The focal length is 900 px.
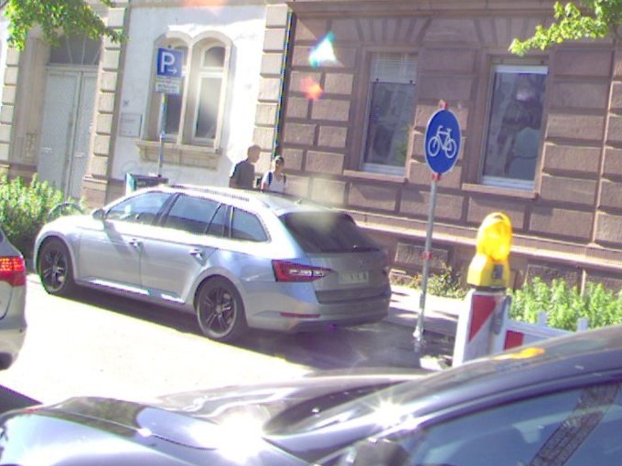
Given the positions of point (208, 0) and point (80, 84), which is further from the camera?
point (80, 84)

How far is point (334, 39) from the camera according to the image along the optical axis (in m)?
15.2

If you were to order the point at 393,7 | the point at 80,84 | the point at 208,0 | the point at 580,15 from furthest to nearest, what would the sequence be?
the point at 80,84
the point at 208,0
the point at 393,7
the point at 580,15

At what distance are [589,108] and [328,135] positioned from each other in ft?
15.4

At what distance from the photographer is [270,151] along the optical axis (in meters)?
16.1

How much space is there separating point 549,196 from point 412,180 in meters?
2.40

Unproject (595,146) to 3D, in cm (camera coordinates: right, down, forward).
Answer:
(394, -114, 1211)

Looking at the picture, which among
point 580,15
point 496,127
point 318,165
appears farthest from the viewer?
point 318,165

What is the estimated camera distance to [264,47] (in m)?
16.2

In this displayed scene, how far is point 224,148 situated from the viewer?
670 inches

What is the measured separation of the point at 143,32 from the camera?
18698mm

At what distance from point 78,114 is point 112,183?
98.7 inches

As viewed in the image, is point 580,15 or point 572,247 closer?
point 580,15

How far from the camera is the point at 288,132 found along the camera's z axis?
1574cm

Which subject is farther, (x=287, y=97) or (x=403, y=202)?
(x=287, y=97)

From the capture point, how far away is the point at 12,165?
846 inches

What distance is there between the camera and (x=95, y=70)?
20.4 m

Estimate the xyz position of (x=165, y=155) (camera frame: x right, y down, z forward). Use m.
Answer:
(-2.81, -1.46, 18.16)

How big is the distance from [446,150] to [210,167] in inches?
371

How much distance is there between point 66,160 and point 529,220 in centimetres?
1190

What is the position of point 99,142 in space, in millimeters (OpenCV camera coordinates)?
(-4302, -1823, 19280)

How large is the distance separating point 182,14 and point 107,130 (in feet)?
9.60

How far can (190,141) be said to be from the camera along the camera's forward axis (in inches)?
701
